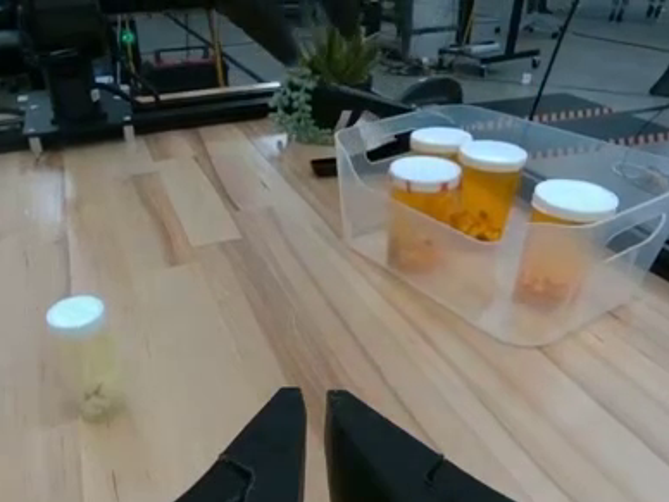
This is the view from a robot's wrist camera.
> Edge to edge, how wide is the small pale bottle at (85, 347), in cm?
2.7
